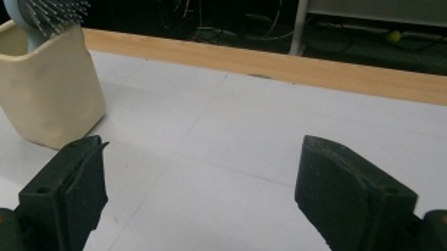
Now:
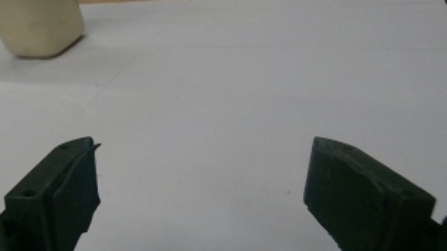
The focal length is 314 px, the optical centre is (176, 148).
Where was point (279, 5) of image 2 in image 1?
[331, 109]
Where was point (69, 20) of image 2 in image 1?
[88, 108]
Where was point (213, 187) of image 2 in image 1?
out of view
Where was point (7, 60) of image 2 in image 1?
[17, 142]
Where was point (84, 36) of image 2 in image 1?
[104, 117]
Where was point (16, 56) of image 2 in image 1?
[26, 139]
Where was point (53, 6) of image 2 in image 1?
[72, 100]
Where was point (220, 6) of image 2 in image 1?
[261, 94]
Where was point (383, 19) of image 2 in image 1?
out of view
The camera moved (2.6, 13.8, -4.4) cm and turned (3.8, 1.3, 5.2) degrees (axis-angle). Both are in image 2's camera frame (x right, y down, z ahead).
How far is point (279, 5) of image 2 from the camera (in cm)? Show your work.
In image 1: (331, 109)
Lens distortion: small
With the camera's turn undone = (331, 109) rotated by (-3.8, -1.3, -5.2) degrees = (318, 117)
Parallax in y = 117 − 5 = 112 px
Pixels from centre = 117 − 148 = -31 px
Depth = (focal length × move down − pixels from centre × move ahead) ÷ parallax = (314 × 13.8 − (-31) × (-4.4)) ÷ 112 = (4333.2 − 136.4) ÷ 112 = 4196.8 ÷ 112 = 37.5 cm
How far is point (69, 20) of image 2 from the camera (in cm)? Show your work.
In image 1: (88, 108)
Lens distortion: small
With the camera's turn undone = (88, 108) rotated by (-3.8, -1.3, -5.2) degrees = (78, 137)
Parallax in y = 137 − 20 = 117 px
Pixels from centre = 137 − 148 = -11 px
Depth = (focal length × move down − pixels from centre × move ahead) ÷ parallax = (314 × 13.8 − (-11) × (-4.4)) ÷ 117 = (4333.2 − 48.4) ÷ 117 = 4284.8 ÷ 117 = 36.6 cm
